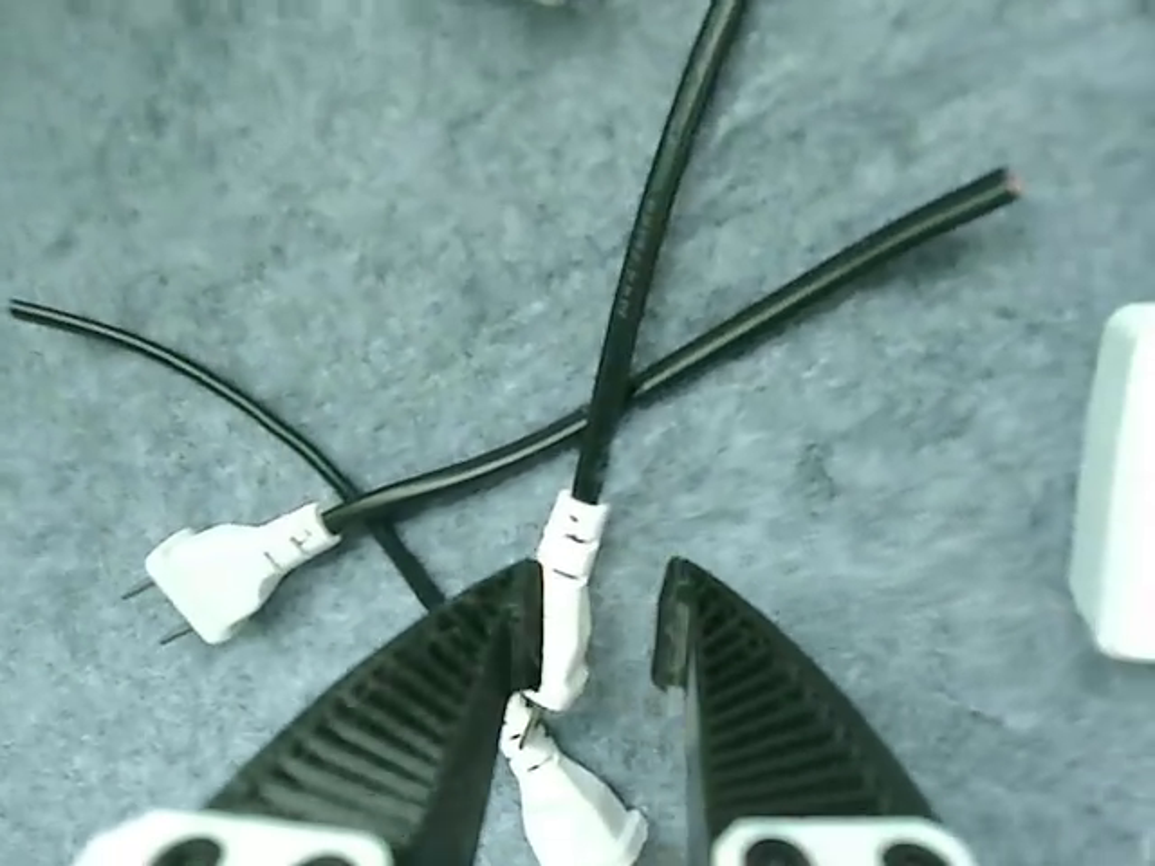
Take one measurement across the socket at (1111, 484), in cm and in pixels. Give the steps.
Actual size ~ 4.8 cm
Endpoints: (1111, 314), (1111, 657)
Apparent size = 657 - 314 = 343 px
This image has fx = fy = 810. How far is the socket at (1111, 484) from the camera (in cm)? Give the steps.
Distance = focal length * actual size / apparent size = 810 * 4.8 / 343 = 11.3 cm
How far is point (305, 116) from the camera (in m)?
0.143
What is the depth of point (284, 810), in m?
0.078
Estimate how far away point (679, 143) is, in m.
0.122
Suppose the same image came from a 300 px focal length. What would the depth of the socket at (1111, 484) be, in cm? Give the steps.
Distance = focal length * actual size / apparent size = 300 * 4.8 / 343 = 4.2 cm
